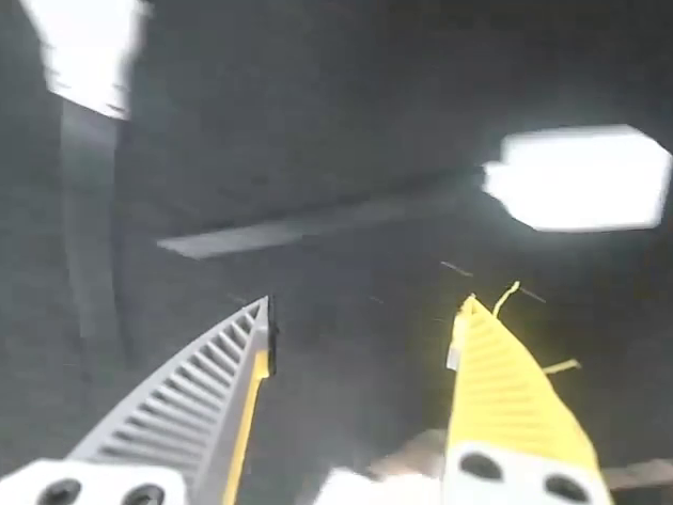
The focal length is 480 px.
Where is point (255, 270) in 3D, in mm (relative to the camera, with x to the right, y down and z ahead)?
(-34, 8, 203)

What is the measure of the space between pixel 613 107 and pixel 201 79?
14.9 centimetres

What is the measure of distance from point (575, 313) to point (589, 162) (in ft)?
0.234

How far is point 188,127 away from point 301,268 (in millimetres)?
71

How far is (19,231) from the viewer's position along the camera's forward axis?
0.613ft

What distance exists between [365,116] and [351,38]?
0.087 ft

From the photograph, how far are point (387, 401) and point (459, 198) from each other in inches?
4.28

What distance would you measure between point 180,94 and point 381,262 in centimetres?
10.2

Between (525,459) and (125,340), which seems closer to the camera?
(525,459)

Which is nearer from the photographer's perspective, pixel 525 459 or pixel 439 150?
pixel 525 459

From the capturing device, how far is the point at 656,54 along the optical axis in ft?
0.566

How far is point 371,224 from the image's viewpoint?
19.7cm

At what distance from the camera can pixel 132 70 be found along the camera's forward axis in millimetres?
162

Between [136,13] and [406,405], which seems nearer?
[136,13]

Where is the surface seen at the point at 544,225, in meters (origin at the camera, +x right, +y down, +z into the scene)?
(0.085, -0.011, 0.202)

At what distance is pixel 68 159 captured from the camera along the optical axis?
0.175m

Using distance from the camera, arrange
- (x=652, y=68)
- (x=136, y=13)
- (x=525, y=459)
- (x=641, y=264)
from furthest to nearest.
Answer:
(x=641, y=264), (x=652, y=68), (x=136, y=13), (x=525, y=459)

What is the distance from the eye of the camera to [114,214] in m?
0.186

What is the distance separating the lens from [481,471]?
0.078 meters

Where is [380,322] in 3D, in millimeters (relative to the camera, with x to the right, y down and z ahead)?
(20, 32, 220)

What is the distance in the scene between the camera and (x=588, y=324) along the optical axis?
22.7 centimetres

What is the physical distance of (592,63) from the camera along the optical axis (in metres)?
0.172

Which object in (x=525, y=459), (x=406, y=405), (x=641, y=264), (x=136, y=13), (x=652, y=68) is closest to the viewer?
(x=525, y=459)
